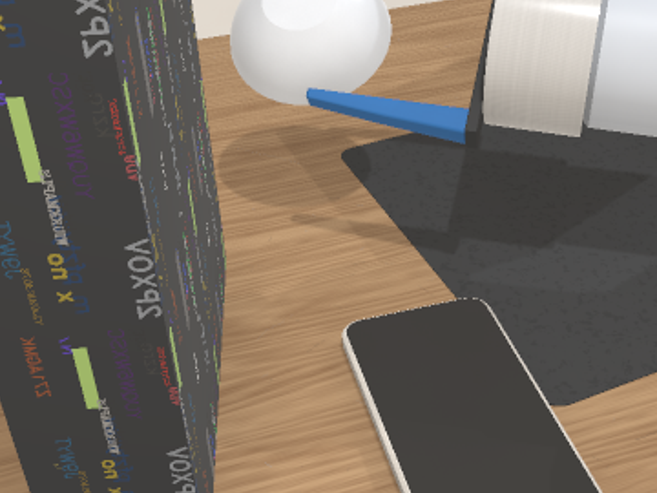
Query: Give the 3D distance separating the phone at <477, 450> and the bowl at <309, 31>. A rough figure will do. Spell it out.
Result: Twenty-two centimetres.
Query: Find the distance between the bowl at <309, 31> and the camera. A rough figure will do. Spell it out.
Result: Forty-nine centimetres.
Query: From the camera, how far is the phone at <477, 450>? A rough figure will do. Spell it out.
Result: Forty centimetres.
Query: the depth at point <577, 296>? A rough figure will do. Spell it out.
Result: Forty-nine centimetres.
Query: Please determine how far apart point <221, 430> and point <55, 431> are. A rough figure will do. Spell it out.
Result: Eleven centimetres.
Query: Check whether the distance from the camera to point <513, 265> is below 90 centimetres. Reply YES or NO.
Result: YES.
